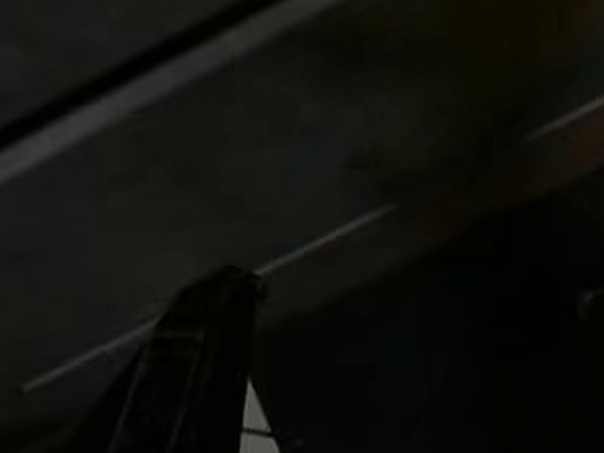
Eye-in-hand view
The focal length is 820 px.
The estimated depth of point x=145, y=303 from the camera is 396 millimeters.
The distance of point x=174, y=135 from point x=590, y=35 is about 157 millimeters.
The camera's distance to point x=280, y=129 comes out to 233 millimeters.
